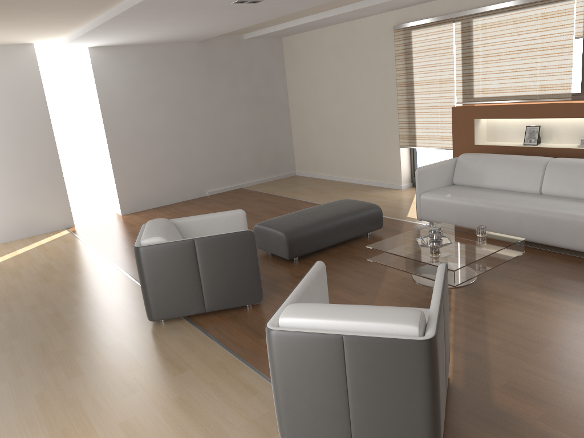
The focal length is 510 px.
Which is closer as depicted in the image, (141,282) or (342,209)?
(141,282)

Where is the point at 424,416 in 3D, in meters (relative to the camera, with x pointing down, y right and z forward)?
(0.82, 0.55, 2.10)

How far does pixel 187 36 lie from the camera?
286 inches

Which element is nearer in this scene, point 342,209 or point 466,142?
point 342,209

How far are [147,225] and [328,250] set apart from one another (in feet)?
6.30

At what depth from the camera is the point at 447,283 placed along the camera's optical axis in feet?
8.92

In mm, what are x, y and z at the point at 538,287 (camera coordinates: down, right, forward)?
(525, 1885, 3865)

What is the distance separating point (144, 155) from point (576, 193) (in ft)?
19.7

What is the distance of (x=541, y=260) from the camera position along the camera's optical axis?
4.38 metres

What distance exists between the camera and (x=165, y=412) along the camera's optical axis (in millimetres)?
2839

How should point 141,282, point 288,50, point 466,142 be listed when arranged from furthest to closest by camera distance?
point 288,50, point 466,142, point 141,282

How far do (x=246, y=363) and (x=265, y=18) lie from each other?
4.57 metres

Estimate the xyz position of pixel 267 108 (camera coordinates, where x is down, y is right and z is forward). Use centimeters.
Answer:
(-200, -44, 914)

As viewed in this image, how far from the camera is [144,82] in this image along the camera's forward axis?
7.79 meters

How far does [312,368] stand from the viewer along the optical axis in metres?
2.22

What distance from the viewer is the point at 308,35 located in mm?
8479

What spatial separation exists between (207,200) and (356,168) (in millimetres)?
2501

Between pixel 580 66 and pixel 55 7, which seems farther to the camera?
pixel 580 66

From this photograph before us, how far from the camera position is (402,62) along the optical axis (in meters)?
6.98

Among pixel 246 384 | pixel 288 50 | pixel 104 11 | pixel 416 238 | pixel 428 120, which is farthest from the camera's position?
pixel 288 50

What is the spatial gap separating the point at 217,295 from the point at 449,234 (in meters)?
2.04

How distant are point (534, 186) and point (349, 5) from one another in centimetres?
326

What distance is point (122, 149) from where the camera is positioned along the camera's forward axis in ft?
25.4
